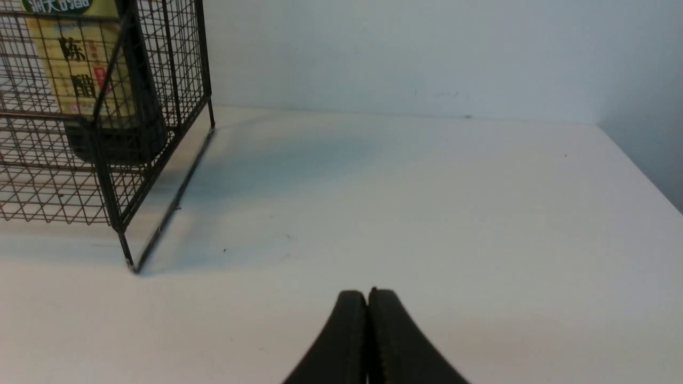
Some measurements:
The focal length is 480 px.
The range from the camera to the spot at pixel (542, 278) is 0.38 m.
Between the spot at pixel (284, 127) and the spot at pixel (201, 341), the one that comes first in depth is the spot at pixel (201, 341).
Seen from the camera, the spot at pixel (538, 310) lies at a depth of 0.35 m.
